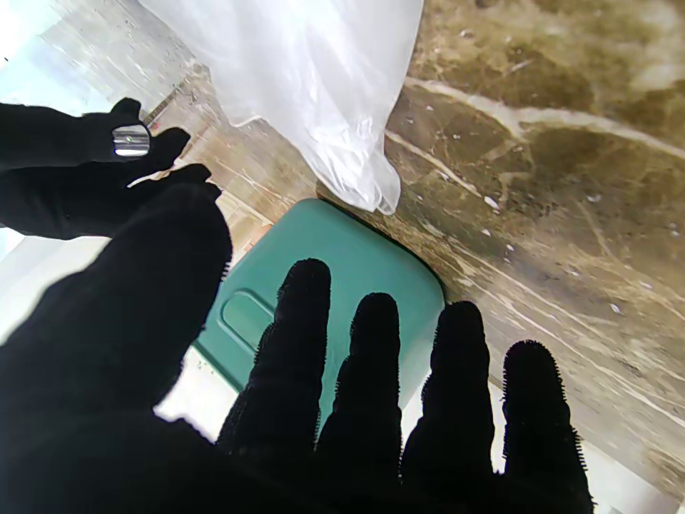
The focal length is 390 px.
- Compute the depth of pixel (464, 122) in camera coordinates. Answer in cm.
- 13.3 centimeters
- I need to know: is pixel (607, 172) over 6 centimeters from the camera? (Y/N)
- Y
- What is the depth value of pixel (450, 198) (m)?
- 0.181 meters
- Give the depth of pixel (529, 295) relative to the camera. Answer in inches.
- 8.3 inches
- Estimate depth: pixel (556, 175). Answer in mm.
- 125 millimeters
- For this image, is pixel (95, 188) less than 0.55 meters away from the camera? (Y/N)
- Y
